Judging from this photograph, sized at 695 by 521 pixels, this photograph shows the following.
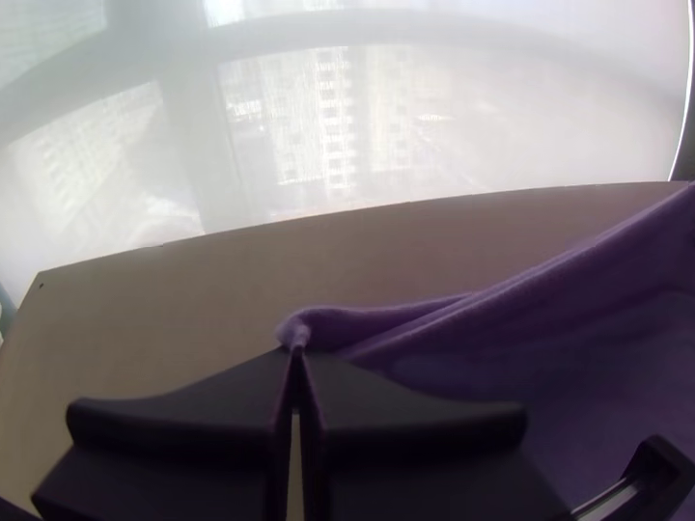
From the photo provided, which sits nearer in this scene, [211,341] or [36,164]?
[211,341]

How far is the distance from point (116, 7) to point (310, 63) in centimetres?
30.0

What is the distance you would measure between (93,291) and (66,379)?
9.2 cm

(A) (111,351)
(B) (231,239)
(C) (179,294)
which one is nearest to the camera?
(A) (111,351)

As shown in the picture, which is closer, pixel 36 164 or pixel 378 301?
pixel 378 301

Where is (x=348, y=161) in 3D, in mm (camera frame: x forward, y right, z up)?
(528, 5, 161)

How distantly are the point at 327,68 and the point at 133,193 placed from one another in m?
0.37

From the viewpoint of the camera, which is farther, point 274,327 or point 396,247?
point 396,247

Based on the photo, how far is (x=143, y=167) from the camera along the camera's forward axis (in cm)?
44.1

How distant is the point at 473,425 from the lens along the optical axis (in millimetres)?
40

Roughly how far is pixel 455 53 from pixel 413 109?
0.12m

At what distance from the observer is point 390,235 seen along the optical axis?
0.27 m

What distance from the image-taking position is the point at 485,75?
1.512 feet

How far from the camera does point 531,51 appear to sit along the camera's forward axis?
1.430ft

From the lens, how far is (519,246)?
0.830 ft

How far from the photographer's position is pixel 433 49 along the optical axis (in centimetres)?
42.6

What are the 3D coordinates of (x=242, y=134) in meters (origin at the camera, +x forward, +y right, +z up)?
(0.461, -0.153, 0.193)

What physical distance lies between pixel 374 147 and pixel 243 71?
0.770 feet

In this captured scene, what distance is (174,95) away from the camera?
38.9 cm

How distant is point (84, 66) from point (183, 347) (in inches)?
17.56

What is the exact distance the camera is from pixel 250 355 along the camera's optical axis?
0.611ft

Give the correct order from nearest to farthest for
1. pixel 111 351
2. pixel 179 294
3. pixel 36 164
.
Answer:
pixel 111 351
pixel 179 294
pixel 36 164

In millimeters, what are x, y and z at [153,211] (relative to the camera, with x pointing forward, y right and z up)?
(492, -325, 86)
